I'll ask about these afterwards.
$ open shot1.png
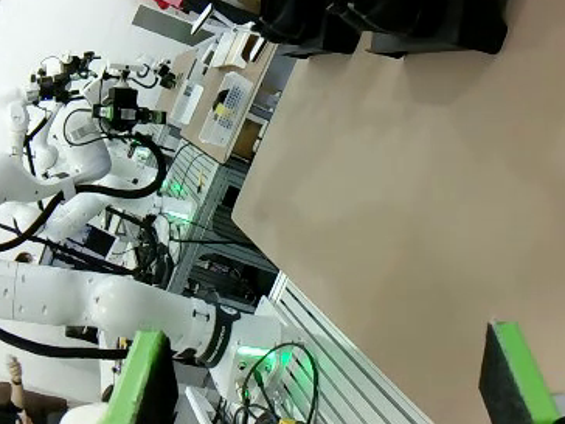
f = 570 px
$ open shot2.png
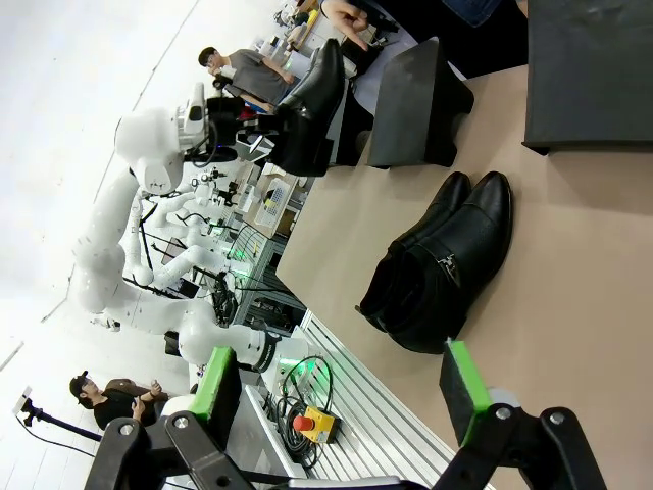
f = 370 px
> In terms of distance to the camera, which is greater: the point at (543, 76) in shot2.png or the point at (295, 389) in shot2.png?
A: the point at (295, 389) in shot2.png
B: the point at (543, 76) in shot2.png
A
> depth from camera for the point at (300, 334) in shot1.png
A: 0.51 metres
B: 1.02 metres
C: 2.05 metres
B
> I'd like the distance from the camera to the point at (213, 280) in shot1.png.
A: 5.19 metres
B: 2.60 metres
B
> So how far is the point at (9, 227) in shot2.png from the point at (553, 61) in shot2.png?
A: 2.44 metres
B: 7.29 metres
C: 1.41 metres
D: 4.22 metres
D
